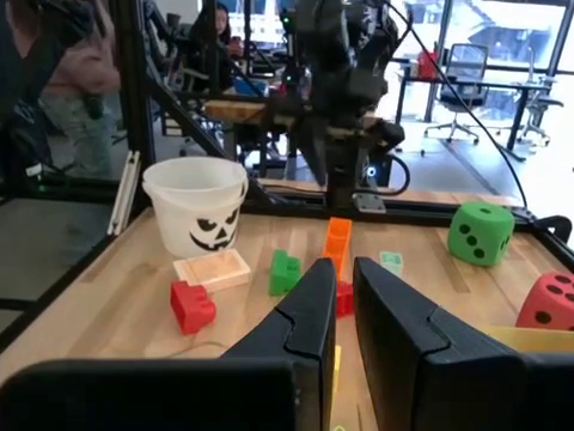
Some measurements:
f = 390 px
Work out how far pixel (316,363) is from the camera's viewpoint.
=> approx. 58 mm
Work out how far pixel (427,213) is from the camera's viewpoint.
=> approx. 724 mm
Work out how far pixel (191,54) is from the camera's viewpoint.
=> approx. 2134 mm
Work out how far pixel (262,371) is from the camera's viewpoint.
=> approx. 35 mm
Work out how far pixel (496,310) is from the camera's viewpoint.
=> approx. 497 mm
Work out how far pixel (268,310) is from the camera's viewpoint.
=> approx. 491 mm
